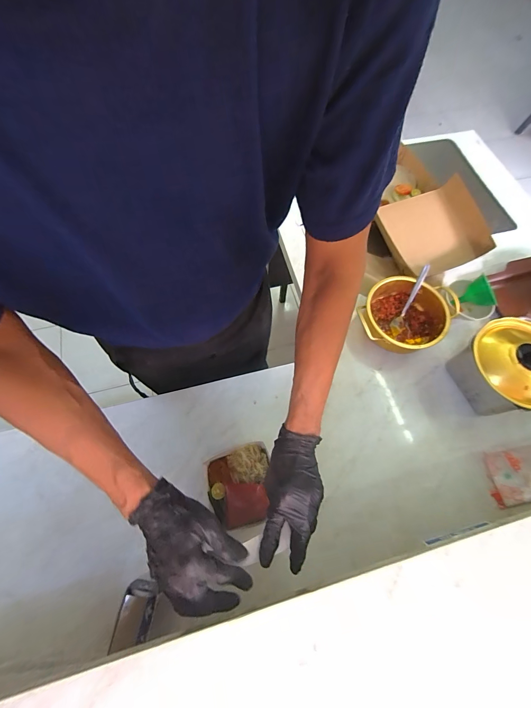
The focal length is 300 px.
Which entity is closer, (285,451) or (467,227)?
(285,451)

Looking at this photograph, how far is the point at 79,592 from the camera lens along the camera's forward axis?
502mm

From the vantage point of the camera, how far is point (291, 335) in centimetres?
127.5

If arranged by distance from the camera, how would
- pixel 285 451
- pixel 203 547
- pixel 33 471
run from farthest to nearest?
pixel 33 471 → pixel 285 451 → pixel 203 547

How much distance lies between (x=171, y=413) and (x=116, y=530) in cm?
22.2

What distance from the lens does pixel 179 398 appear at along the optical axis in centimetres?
62.5

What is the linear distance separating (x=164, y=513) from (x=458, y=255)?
2.749ft

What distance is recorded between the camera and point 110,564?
20.41 inches

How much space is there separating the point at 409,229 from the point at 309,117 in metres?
0.723

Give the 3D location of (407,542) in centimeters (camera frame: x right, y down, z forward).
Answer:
(24.7, 32.7, 52.1)

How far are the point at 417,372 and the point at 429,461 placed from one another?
0.184m

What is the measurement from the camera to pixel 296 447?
41.9 centimetres

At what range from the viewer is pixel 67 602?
494 mm

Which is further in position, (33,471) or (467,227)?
(467,227)

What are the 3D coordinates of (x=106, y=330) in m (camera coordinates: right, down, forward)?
(-0.202, -0.029, 0.381)

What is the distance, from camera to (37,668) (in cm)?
46.1

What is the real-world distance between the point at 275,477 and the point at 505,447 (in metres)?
0.501

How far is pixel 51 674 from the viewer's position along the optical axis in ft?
1.506

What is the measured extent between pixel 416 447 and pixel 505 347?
0.247 metres

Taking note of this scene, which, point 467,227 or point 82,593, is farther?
point 467,227

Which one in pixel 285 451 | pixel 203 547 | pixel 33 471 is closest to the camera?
pixel 203 547

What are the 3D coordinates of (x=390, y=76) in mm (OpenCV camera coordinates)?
(84, -186, 201)

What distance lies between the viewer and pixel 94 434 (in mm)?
344
